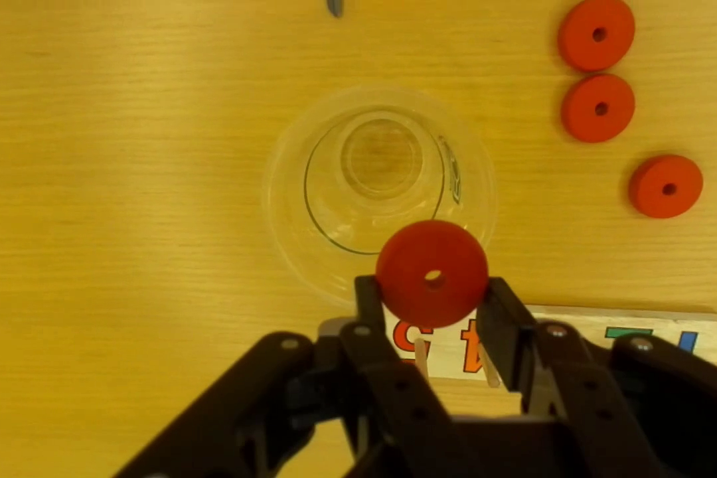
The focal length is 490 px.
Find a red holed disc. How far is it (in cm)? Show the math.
Position in the image: (433, 249)
Endpoints: (417, 222), (448, 325)
Apparent span = √((448 − 417)² + (325 − 222)²) = 108 px
Real span ≈ 3.6 cm
Distance from the camera = focal length × real span ÷ apparent span = 490 × 3.6 ÷ 108 = 16.3 cm
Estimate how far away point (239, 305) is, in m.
0.34
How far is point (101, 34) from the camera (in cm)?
28.4
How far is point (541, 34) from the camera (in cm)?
26.6
